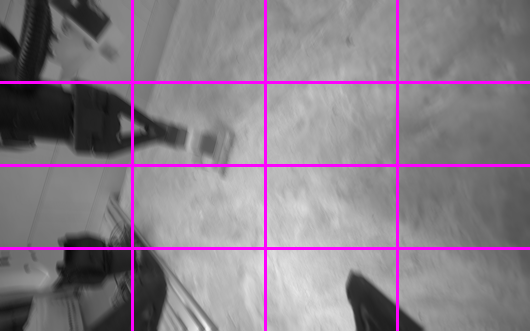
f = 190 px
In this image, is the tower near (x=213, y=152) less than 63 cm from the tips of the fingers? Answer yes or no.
Yes
